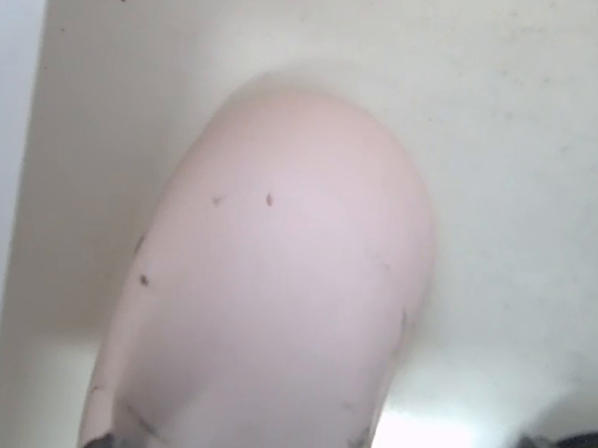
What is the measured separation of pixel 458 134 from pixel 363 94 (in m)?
0.022

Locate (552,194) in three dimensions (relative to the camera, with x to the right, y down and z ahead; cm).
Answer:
(5.4, -0.6, 10.9)

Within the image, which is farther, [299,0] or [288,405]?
[299,0]

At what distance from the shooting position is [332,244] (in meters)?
0.098

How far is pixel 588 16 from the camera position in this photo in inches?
3.97

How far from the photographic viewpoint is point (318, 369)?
93 mm

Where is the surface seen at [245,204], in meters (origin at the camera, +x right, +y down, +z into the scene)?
(-0.009, -0.004, 0.097)

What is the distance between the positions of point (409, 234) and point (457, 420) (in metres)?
0.044

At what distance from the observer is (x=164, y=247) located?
0.328 feet

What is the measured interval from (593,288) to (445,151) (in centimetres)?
4.1

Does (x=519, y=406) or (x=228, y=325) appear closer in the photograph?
(x=228, y=325)

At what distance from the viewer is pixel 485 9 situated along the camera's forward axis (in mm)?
105

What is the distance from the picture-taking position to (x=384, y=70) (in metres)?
0.113

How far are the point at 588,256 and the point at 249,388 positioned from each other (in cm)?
7.4

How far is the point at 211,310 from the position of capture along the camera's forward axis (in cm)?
9.5

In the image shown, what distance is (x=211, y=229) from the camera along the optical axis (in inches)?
3.83

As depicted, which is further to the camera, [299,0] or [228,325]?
[299,0]

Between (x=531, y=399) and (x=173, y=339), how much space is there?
7.8 cm

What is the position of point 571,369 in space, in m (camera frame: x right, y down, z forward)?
(0.059, 0.029, 0.115)

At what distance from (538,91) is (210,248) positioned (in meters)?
0.073

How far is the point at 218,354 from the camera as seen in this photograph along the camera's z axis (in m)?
0.094
